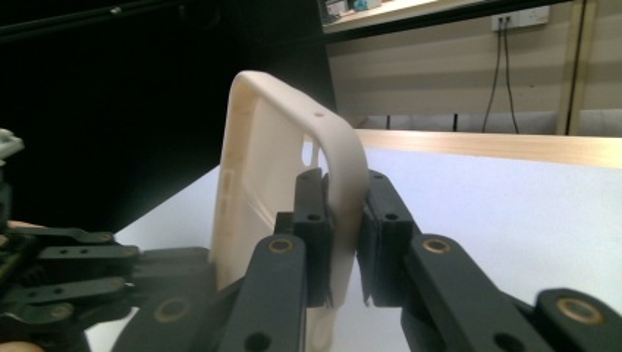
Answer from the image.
Which has the larger distance to the camera, pixel 423,148 or pixel 320,301?
Answer: Pixel 423,148.
How far does the camera sit from pixel 273,21? No need to be exact.
Answer: Estimated at 1.33 metres.
Need to know the nearer one: pixel 451,132 or pixel 99,286.
Answer: Pixel 99,286 sits closer.
Estimate the camera's range to pixel 581,55. No need to be exact.
Answer: Somewhere near 1.12 metres.
Compute the depth of pixel 253,280 in camera coordinates. No need to be exact.
Answer: The depth is 0.06 metres.
Measure pixel 581,55 to pixel 253,280, straight line. No need to be exact.
Answer: Close to 1.50 metres.
